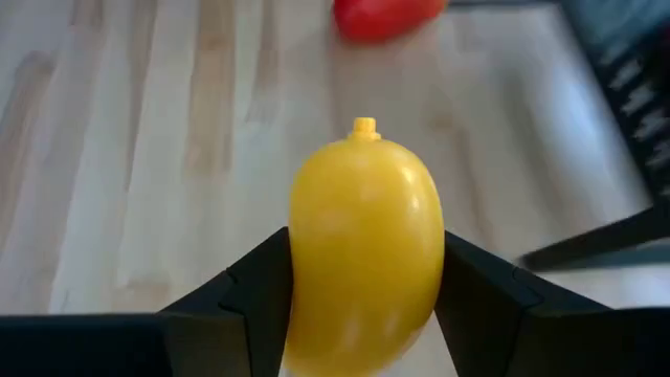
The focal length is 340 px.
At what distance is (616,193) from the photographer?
12.09 inches

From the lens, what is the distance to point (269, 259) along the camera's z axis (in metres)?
0.080

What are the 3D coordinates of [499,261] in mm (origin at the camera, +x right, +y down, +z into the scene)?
(39, 17, 79)

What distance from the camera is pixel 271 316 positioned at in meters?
0.076

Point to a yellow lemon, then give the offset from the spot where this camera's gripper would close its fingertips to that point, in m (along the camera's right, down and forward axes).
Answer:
[364,246], offset (-0.003, -0.005, -0.030)

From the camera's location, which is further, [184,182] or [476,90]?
[476,90]

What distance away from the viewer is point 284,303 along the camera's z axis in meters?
0.085

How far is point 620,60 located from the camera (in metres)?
0.189

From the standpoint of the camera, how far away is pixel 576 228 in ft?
0.960

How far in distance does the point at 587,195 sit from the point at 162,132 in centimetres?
39.1

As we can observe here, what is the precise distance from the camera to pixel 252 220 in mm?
284

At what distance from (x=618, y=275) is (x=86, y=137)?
0.475m

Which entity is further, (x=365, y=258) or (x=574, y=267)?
(x=574, y=267)

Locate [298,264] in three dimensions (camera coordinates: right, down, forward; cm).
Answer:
(-0.9, 1.9, 8.6)

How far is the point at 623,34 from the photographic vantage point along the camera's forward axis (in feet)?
0.637

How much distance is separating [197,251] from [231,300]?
23.1cm

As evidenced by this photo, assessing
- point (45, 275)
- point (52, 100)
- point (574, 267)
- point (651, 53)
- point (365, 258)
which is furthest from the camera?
point (52, 100)

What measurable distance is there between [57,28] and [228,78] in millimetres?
194
